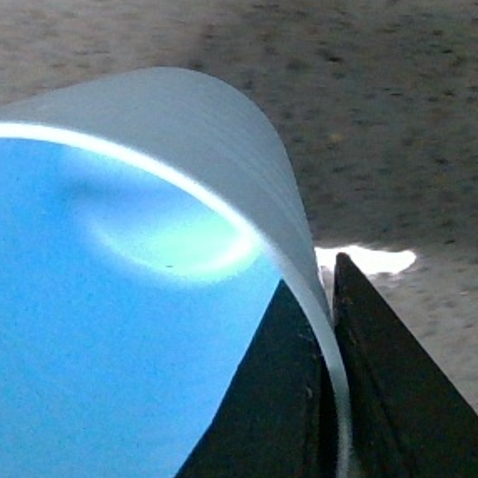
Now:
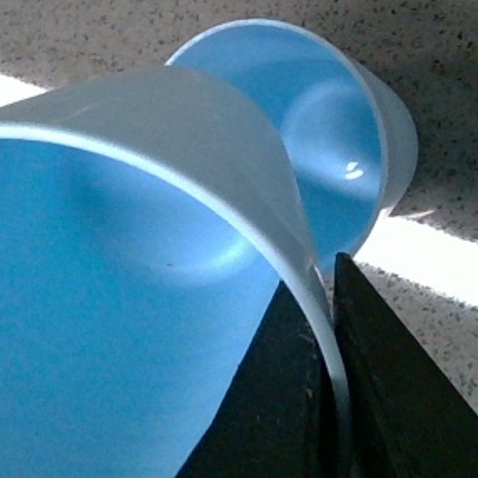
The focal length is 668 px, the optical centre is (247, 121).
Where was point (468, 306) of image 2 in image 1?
out of view
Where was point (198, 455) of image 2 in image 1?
on the gripper
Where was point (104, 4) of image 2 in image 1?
out of view
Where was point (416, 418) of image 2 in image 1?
on the gripper
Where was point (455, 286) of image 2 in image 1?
out of view
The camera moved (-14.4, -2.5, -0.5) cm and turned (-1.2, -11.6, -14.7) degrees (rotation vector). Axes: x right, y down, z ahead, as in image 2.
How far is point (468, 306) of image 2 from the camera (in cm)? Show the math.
Same point in image 1: out of view, so can't triangulate
Depth by eye ≈ 24.0 cm
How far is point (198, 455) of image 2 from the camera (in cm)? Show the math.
Same point in image 1: it moves with the camera, so can't triangulate
Depth by eye ≈ 6.2 cm
